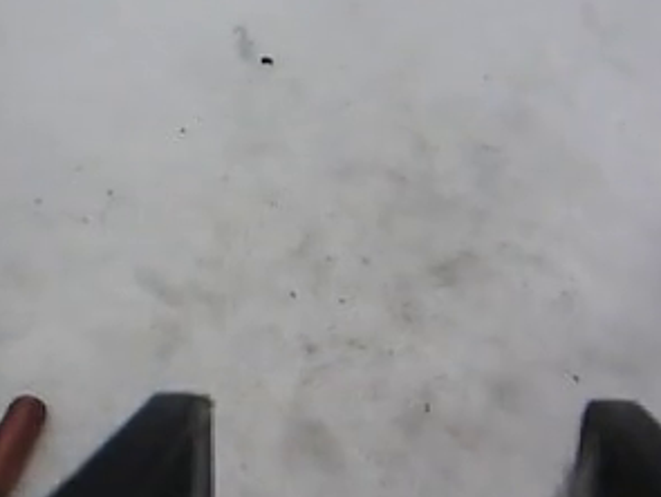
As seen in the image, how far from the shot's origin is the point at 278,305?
0.326 m

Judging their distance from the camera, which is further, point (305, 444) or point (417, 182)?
point (417, 182)

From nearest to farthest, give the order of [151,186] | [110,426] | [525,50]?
[110,426] → [151,186] → [525,50]

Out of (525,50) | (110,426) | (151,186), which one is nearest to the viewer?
(110,426)

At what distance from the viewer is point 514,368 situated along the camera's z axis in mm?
328

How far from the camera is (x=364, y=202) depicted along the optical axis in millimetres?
358

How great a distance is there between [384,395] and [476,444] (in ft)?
0.094

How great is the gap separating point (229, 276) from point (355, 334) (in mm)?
41

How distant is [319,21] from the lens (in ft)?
1.349

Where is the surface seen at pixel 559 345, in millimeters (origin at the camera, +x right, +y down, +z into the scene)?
(70, 30, 336)

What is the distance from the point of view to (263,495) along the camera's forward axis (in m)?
0.288

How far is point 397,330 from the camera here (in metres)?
0.328

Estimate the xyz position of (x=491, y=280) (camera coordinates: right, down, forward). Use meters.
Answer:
(0.051, 0.010, 0.348)

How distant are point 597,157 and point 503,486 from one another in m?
0.141

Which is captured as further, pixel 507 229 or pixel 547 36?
pixel 547 36

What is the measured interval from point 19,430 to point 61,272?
0.056 meters

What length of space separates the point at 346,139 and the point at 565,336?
0.325 feet

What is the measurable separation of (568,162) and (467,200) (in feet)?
0.153

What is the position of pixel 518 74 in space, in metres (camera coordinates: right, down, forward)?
(0.071, -0.066, 0.414)

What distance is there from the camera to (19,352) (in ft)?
0.986

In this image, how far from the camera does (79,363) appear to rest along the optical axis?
301mm

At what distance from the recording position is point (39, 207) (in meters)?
0.332
